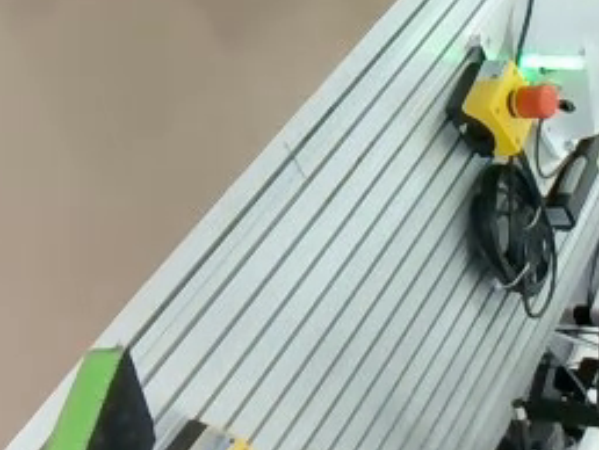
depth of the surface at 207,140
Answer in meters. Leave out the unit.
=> 0.465
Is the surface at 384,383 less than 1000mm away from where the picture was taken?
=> yes
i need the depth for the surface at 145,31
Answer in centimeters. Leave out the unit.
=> 42.4
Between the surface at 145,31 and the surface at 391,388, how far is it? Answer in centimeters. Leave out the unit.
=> 51.6
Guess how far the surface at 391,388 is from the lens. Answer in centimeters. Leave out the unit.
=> 83.4
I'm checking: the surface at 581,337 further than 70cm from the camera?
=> yes
